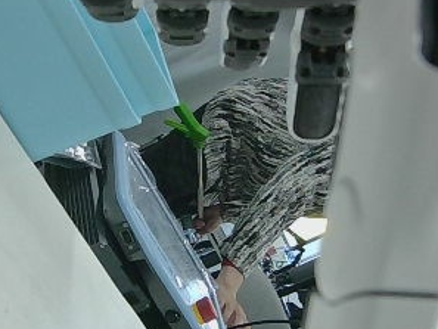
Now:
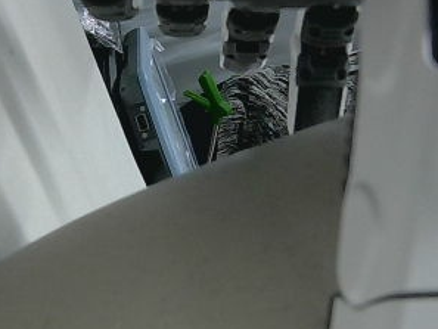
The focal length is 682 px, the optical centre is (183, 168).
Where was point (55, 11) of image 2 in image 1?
[35, 219]
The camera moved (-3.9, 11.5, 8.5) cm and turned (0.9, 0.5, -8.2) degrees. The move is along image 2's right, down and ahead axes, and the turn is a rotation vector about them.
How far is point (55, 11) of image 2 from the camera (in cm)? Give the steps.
Same point in image 1: (35, 219)
Lens distortion: small
Corrected for the turn = (35, 219) rotated by (-0.9, -0.5, 8.2) degrees = (22, 208)
Shift in y = 208 - 11 = 197 px
Pixels from centre = 208 - 168 = 40 px
Depth = (focal length * move down - pixels from centre * move ahead) / shift = (682 * 11.5 - 40 * 8.5) / 197 = (7843 - 340) / 197 = 7503 / 197 = 38.1 cm
